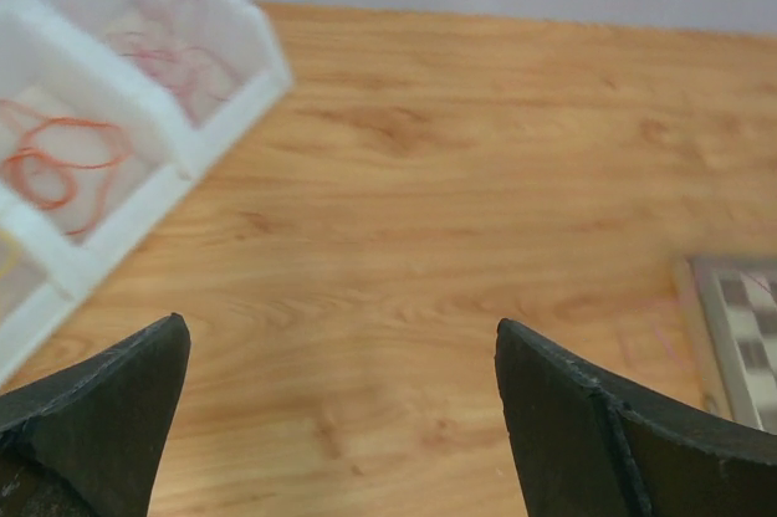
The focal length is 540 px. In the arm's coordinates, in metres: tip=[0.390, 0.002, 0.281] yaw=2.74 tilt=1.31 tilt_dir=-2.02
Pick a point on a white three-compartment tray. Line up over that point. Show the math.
White three-compartment tray: pixel (32, 52)
Spot straight below the gripper: (265, 435)
Error right in the image ≈ -0.199 m
Error up in the image ≈ 0.267 m
Image right, in the arm's axes = (cos(yaw), sin(yaw)) = (cos(2.74), sin(2.74)) = (-0.920, 0.391)
Image up, in the arm's axes = (-sin(yaw), cos(yaw)) = (-0.391, -0.920)
Move = error right * image right + error up * image up = -0.199 * (-0.920, 0.391) + 0.267 * (-0.391, -0.920) = (0.079, -0.323) m
Target = tip + move = (0.390, 0.002) + (0.079, -0.323) = (0.469, -0.321) m
Length of the move = sqrt(0.079^2 + (-0.323)^2) = 0.333 m
Lined up already (within 0.02 m)? 0.333 >= 0.02, so no
